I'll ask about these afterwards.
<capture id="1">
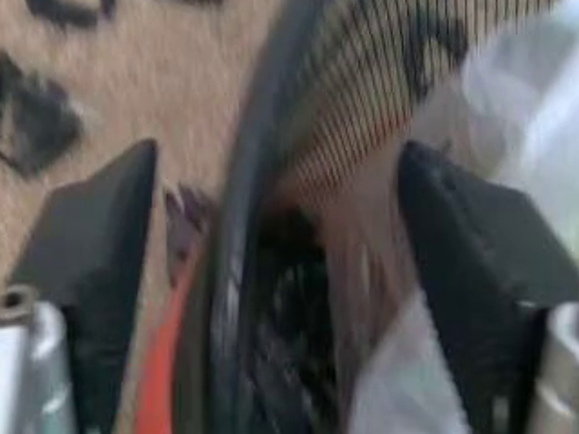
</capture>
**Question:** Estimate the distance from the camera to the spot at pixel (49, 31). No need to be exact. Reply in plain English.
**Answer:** Seen from the camera, the spot at pixel (49, 31) lies at a depth of 376 millimeters.

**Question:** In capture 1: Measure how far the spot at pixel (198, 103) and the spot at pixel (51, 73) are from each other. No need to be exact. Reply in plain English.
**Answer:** Between the spot at pixel (198, 103) and the spot at pixel (51, 73), the distance is 99 millimeters.

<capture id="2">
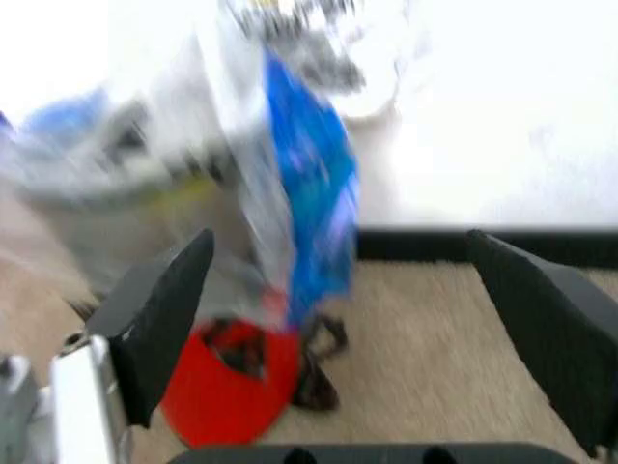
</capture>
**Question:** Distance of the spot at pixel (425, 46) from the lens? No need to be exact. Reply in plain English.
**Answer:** The spot at pixel (425, 46) has a depth from the camera of 382 millimeters.

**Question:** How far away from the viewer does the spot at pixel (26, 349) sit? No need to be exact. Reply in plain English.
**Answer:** Relative to the camera, the spot at pixel (26, 349) sits at a depth of 524 millimeters.

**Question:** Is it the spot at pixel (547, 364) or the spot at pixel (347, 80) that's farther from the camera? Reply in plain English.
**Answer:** Of the spot at pixel (547, 364) and the spot at pixel (347, 80), the one sitting further away is the spot at pixel (347, 80).

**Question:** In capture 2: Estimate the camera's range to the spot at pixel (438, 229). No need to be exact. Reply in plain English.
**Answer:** The spot at pixel (438, 229) is at a depth of 479 millimeters.

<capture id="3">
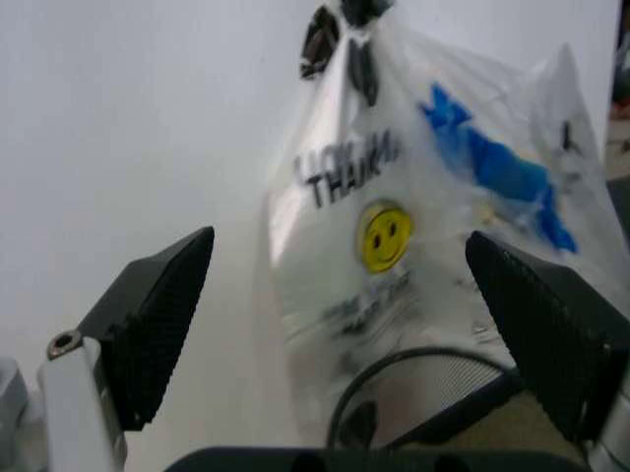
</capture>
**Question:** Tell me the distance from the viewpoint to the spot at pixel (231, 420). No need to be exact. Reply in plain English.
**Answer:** The spot at pixel (231, 420) sits 448 millimeters from the camera.

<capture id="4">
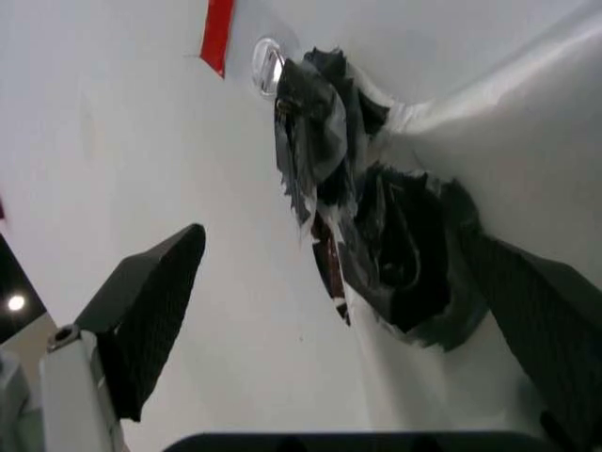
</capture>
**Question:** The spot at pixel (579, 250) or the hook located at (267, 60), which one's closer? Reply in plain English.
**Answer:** Of the two, the hook located at (267, 60) and the spot at pixel (579, 250), the one nearest the camera is the spot at pixel (579, 250).

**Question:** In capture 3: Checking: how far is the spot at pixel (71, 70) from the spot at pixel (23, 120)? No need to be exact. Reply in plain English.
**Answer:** A string stretched from the spot at pixel (71, 70) to the spot at pixel (23, 120) would measure 58 millimeters.

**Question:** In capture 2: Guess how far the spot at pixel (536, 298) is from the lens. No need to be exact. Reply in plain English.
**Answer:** The spot at pixel (536, 298) sits 90 millimeters from the camera.

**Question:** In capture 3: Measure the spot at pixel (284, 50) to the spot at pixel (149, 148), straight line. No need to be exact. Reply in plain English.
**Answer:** Going straight from the spot at pixel (284, 50) to the spot at pixel (149, 148) covers 175 millimeters.

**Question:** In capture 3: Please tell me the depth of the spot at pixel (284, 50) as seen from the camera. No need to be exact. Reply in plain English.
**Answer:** The camera depth at the spot at pixel (284, 50) is 378 millimeters.

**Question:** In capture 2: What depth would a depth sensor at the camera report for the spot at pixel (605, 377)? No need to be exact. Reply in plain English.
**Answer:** The range from the camera to the spot at pixel (605, 377) is 70 millimeters.

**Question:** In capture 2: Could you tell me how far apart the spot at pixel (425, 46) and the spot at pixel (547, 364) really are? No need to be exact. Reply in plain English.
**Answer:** The estimated distance from the spot at pixel (547, 364) to the spot at pixel (425, 46) is 364 millimeters.

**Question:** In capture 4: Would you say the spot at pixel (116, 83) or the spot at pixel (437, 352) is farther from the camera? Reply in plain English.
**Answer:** Comparing the spot at pixel (116, 83) with the spot at pixel (437, 352), the object at greater depth is the spot at pixel (116, 83).

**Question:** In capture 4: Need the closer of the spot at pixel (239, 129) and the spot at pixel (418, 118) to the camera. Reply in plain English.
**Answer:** Between the spot at pixel (239, 129) and the spot at pixel (418, 118), the one that comes first in depth is the spot at pixel (418, 118).

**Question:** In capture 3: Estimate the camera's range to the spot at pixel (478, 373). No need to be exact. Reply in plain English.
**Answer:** The image puts the spot at pixel (478, 373) at a depth of 603 millimeters.

